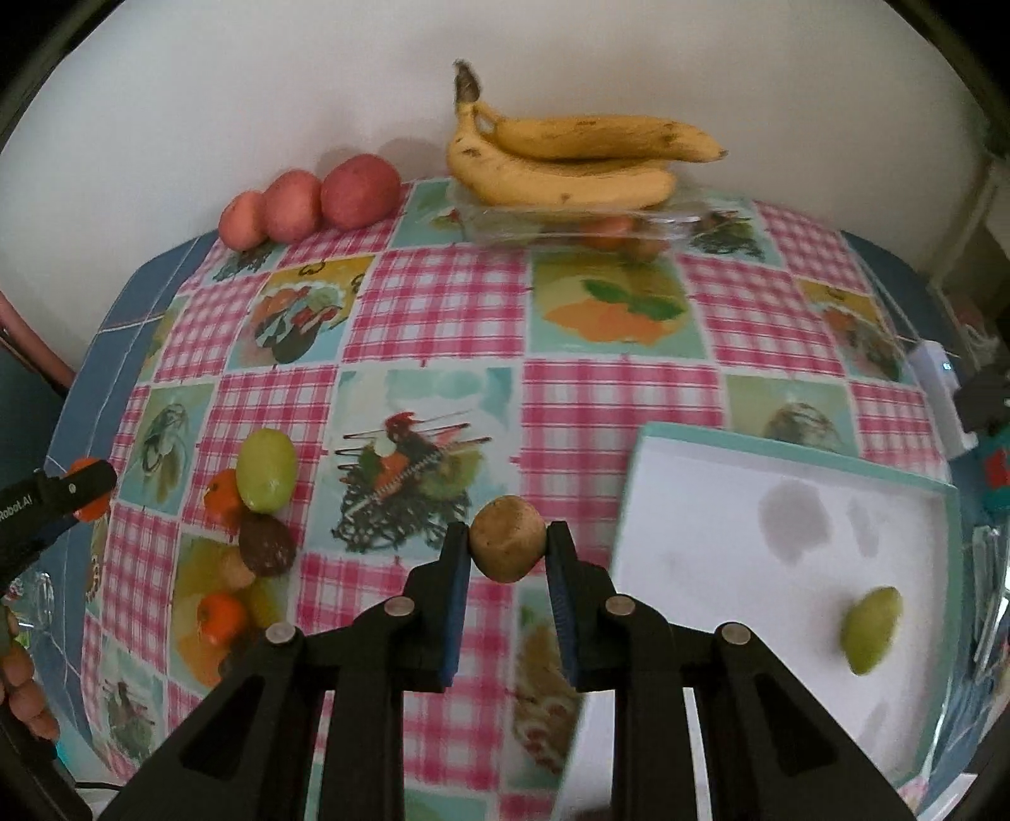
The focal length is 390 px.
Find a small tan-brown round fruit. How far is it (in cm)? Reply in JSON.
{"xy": [506, 531], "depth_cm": 10.9}
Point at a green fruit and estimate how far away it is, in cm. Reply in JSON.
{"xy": [268, 460], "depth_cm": 18.6}
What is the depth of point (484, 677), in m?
0.163
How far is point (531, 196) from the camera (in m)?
0.216
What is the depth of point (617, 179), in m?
0.214
